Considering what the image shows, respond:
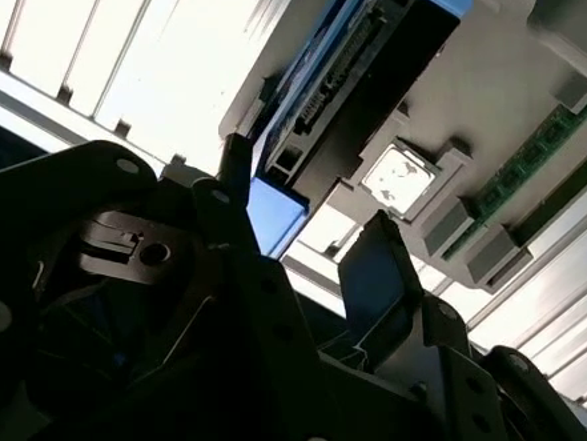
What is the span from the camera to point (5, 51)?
12.10 inches

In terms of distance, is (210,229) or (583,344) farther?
(583,344)

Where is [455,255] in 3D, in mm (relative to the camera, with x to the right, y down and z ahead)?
(98, 21, 325)

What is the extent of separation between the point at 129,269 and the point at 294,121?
75 mm

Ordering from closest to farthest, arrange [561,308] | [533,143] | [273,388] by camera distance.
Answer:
[273,388] < [533,143] < [561,308]

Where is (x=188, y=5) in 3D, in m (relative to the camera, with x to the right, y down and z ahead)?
(-0.059, -0.119, 0.292)

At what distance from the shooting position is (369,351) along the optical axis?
4.93 inches

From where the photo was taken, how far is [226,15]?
29.3cm

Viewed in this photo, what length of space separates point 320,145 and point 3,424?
4.71 inches

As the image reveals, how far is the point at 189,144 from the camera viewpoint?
0.332 m

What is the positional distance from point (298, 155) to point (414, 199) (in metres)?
0.172

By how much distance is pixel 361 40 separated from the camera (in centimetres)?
14.9

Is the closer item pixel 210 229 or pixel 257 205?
pixel 210 229

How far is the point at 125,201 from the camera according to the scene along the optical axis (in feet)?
0.327

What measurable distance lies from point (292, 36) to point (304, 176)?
0.150 metres

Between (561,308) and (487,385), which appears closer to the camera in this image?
(487,385)

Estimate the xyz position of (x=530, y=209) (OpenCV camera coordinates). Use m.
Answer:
(0.147, -0.006, 0.336)

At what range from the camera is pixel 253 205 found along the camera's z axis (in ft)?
0.555

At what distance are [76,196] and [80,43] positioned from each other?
250 mm

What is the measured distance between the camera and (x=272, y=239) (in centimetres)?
17.4

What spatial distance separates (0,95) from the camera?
32.0 cm

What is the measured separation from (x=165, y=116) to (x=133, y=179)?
0.232 metres

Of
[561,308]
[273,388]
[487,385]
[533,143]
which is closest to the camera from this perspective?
[273,388]
